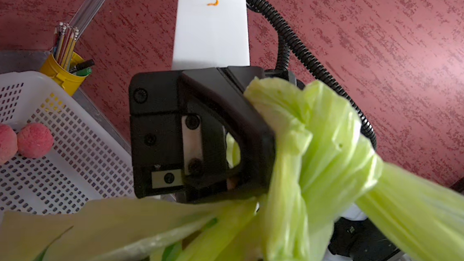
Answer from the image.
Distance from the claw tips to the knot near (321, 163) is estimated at 1.9in.
